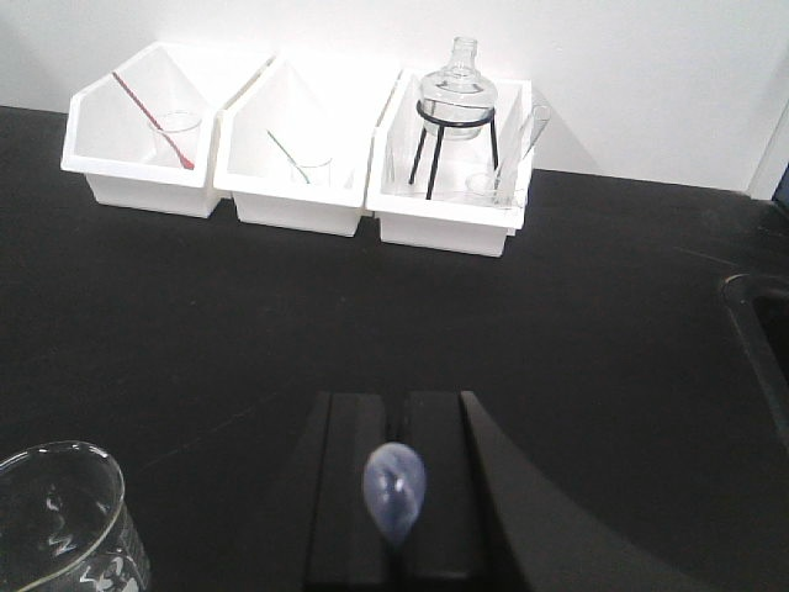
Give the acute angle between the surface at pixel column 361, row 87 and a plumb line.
~5 deg

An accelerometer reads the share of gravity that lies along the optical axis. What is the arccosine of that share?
~50 deg

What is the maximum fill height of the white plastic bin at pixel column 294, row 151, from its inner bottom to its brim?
~3.9 in

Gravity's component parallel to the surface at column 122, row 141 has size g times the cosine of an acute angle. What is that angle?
~11 deg

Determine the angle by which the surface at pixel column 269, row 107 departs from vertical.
~6 deg

